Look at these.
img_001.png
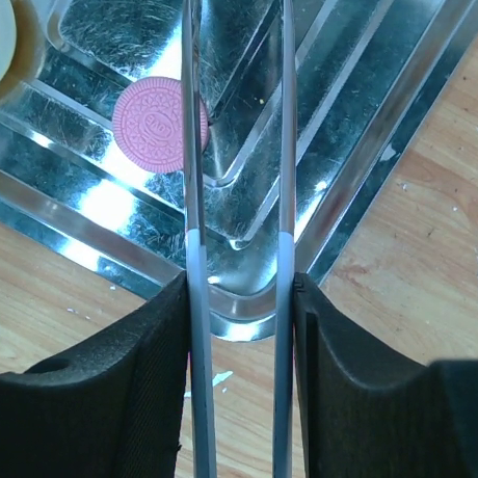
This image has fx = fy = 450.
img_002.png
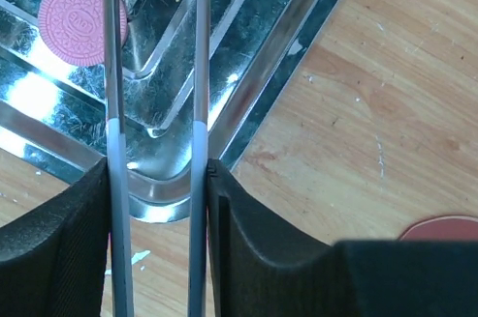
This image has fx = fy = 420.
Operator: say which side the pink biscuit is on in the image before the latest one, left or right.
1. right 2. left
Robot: 2
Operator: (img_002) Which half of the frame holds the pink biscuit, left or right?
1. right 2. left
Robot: 2
